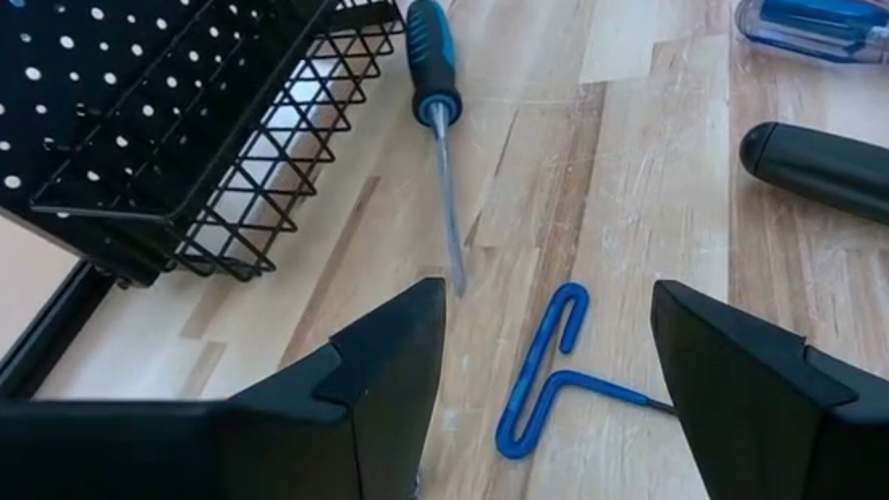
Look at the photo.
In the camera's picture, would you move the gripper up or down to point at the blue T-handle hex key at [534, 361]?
down
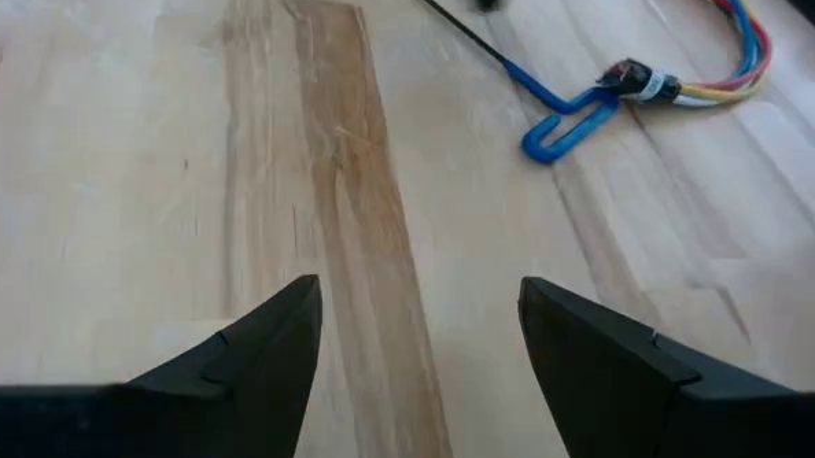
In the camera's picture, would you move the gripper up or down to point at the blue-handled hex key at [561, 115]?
up
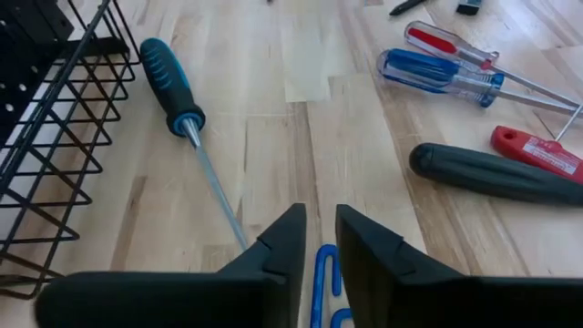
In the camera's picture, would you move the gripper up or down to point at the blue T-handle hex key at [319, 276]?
down
